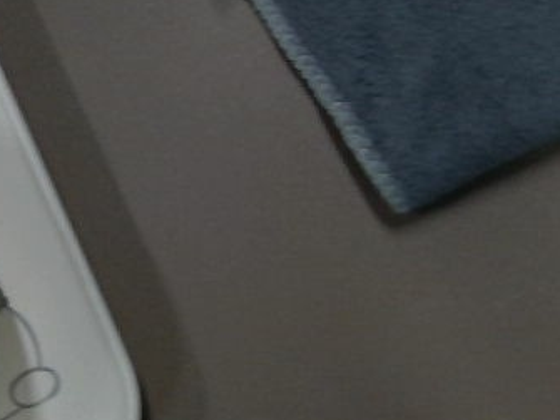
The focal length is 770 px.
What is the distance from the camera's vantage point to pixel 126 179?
257 mm

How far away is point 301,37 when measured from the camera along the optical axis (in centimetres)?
24.3

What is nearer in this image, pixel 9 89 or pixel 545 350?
pixel 545 350

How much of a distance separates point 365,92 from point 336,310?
68mm

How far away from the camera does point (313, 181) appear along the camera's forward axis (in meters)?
0.249

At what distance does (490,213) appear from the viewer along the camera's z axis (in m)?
0.239

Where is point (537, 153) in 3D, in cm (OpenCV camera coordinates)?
(7.5, -1.7, 23.7)

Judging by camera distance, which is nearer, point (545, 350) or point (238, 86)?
point (545, 350)

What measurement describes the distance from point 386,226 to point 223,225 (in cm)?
5.2

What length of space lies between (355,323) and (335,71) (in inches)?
3.08

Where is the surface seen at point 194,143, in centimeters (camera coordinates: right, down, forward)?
(-2.8, -2.2, 25.5)

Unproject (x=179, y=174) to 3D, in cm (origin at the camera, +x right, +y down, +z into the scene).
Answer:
(-3.3, -1.2, 25.5)

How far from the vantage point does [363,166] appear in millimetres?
246

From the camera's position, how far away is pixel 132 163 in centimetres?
25.8

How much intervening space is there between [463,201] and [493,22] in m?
0.053

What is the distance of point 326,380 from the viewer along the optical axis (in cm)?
24.4

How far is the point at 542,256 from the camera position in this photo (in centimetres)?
23.6

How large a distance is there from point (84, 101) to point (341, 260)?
0.337 ft

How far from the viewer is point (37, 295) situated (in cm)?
25.6
